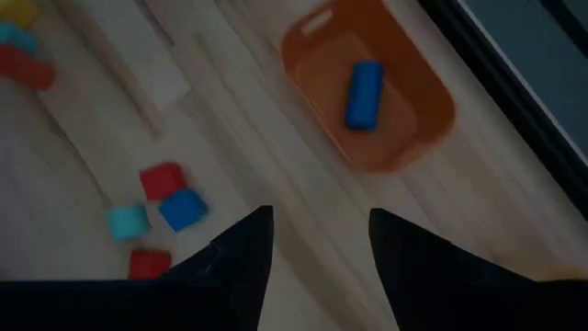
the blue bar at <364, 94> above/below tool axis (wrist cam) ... Up 20 millimeters
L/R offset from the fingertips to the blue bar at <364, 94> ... Right 54 millimeters
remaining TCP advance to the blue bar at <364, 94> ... 198 millimeters
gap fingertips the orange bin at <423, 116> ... 227 millimeters
